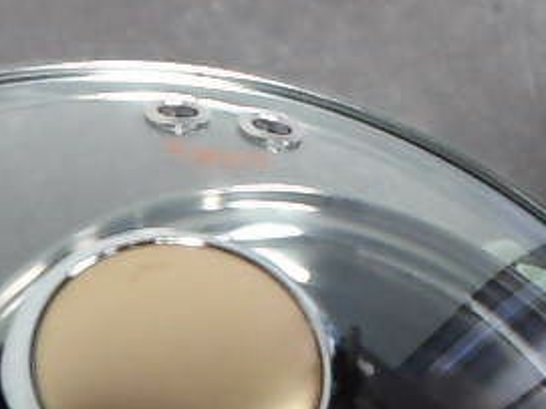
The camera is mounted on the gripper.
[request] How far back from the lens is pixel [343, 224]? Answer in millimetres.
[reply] 188 millimetres.
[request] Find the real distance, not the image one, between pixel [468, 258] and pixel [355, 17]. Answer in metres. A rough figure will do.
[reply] 0.49 metres.
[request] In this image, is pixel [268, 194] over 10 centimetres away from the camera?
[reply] Yes.
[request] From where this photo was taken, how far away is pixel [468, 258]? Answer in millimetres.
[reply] 188 millimetres.
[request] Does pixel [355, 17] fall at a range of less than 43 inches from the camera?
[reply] Yes.
